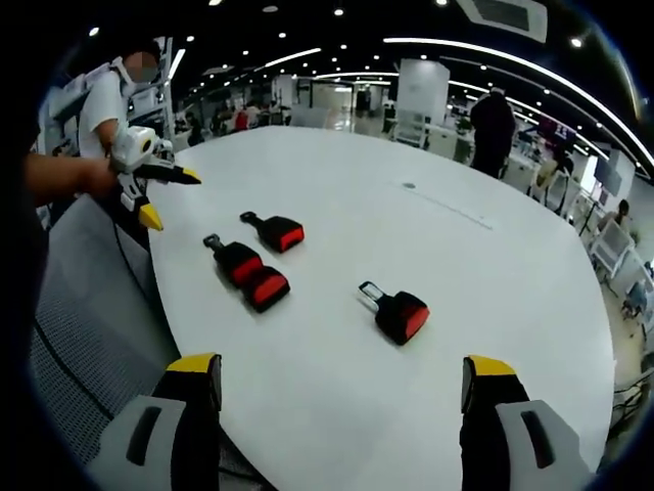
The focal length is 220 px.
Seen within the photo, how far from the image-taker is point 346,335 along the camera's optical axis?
0.769 ft

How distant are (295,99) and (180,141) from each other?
310.1cm

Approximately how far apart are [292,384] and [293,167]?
2.088 feet

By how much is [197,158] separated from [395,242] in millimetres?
1076

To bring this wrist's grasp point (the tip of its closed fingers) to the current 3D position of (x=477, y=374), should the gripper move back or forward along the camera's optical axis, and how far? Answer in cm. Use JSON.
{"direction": "back", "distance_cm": 5.2}

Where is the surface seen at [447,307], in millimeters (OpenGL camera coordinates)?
(154, -73, -264)

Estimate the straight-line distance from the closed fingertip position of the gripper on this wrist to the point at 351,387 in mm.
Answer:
95

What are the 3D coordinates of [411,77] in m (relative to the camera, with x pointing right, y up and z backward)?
(1.716, 3.950, -3.419)

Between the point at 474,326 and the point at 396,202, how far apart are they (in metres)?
0.339

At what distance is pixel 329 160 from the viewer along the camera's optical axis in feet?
2.400

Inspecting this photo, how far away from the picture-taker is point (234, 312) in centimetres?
24.8

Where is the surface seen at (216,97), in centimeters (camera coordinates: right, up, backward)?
(-309.4, 409.9, -394.9)

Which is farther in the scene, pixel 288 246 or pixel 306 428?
pixel 288 246

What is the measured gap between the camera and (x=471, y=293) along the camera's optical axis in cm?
28.2

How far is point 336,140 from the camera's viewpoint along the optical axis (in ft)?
3.360

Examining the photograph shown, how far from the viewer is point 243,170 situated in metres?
0.658

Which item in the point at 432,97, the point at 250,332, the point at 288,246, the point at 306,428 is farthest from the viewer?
the point at 432,97

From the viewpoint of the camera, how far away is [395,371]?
19.9 centimetres

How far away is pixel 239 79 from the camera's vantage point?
13.461 feet

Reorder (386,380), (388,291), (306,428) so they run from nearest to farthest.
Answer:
1. (306,428)
2. (386,380)
3. (388,291)

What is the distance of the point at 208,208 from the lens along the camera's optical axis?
1.487 feet

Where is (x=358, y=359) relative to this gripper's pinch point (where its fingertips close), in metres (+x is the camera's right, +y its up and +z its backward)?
(0.021, -0.050, -0.086)

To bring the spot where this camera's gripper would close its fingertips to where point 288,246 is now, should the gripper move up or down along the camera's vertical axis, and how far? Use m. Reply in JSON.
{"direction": "up", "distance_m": 0.075}

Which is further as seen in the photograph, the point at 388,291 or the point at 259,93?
the point at 259,93

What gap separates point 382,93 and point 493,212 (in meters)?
5.649

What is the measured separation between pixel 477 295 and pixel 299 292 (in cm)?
26.7
